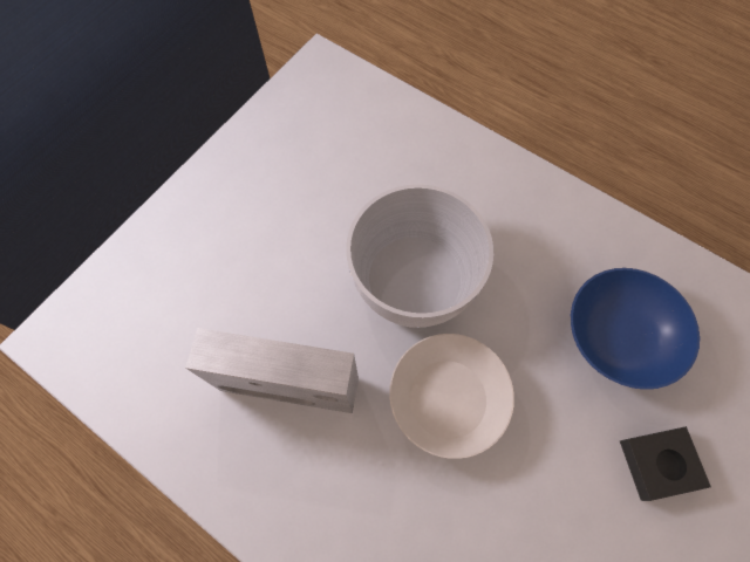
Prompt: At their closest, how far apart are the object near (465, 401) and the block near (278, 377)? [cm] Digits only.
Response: 3.8

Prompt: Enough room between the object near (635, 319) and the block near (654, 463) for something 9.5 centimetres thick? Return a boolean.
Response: False

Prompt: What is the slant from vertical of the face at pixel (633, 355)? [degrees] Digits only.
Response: 88

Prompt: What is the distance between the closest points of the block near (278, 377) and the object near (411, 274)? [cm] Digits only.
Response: 6.2

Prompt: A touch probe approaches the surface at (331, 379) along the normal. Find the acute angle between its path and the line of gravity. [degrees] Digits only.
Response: 0

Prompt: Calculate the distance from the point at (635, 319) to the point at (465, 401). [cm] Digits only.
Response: 23.1

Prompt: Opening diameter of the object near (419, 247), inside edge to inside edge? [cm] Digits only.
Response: 15.1

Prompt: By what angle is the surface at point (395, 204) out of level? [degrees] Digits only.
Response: 84

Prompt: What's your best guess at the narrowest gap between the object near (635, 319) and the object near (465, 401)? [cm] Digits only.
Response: 8.3

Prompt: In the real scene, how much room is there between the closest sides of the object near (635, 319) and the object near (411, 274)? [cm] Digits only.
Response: 10.5

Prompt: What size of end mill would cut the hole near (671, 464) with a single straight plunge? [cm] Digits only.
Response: 3.1

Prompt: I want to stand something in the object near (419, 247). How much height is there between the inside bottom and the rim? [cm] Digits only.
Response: 8.9

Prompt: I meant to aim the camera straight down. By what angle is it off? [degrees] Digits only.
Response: 22

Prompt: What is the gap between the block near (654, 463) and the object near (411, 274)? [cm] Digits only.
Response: 21.9

